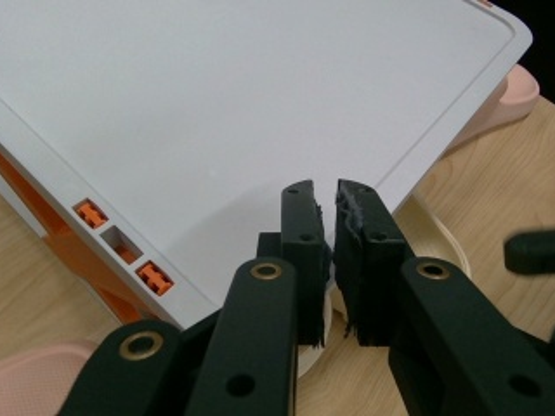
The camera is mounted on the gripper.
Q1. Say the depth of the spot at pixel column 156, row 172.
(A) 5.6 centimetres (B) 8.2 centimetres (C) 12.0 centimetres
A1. C

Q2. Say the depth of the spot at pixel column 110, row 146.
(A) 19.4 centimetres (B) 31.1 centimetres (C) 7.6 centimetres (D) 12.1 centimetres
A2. D

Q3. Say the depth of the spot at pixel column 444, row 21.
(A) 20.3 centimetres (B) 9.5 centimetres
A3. A

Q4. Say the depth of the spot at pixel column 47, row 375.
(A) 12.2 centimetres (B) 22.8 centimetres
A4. B

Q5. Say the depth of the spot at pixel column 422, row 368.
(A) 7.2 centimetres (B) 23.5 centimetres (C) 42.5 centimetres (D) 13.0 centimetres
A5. A

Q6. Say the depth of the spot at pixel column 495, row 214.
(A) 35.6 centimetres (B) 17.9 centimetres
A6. A

